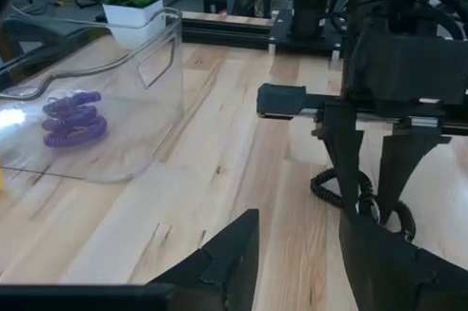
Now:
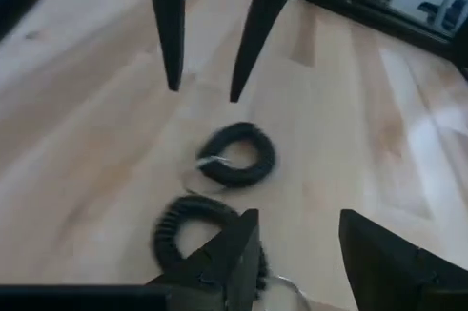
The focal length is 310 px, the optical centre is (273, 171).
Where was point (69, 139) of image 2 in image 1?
[280, 245]
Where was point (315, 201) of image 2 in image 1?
[452, 256]
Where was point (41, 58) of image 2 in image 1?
[233, 187]
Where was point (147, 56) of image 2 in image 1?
[289, 163]
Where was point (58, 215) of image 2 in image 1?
[303, 301]
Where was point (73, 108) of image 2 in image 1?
[271, 221]
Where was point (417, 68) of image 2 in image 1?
out of view
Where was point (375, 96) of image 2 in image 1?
[462, 143]
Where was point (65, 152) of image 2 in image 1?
[284, 256]
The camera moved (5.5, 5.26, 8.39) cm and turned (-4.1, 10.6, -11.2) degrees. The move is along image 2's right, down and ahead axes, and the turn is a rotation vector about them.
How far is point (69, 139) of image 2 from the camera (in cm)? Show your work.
Match in image 1: (280, 245)
Lens distortion: small
With the camera's turn undone = (280, 245) rotated by (4.1, -10.6, 11.2) degrees = (210, 217)
Parallax in x = 210 - 69 = 141 px
Pixels from centre = 210 - 273 = -63 px
Depth = (focal length * move right - pixels from centre * move ahead) / parallax = (310 * 5.5 - (-63) * 8.39) / 141 = (1705 - (-528.57)) / 141 = 2233.57 / 141 = 15.8 cm
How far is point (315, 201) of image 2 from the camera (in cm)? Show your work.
Match in image 1: (452, 256)
Lens distortion: small
With the camera's turn undone = (452, 256) rotated by (4.1, -10.6, 11.2) degrees = (365, 252)
Parallax in y = 252 - 201 = 51 px
Pixels from centre = 252 - 171 = 81 px
Depth = (focal length * move down - pixels from centre * move ahead) / parallax = (310 * 5.26 - 81 * 8.39) / 51 = (1630.6 - 679.59) / 51 = 951.01 / 51 = 18.6 cm
